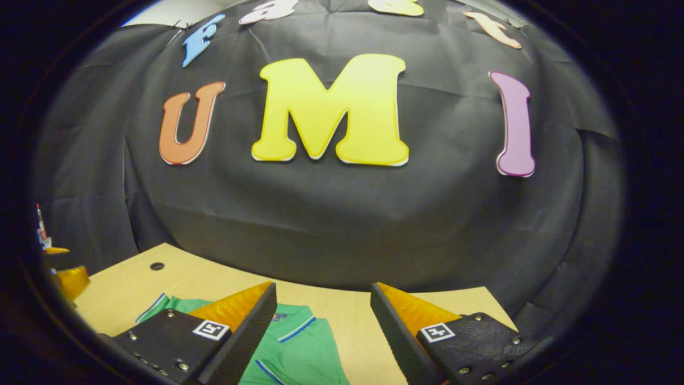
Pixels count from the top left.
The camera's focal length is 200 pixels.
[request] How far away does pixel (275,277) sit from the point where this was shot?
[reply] 0.468 metres
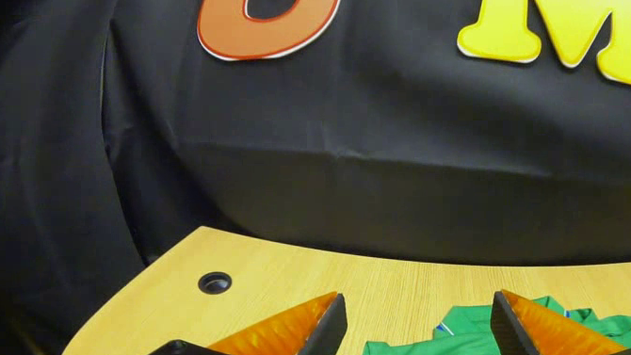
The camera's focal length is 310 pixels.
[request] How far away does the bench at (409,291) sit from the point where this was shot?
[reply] 0.343 metres
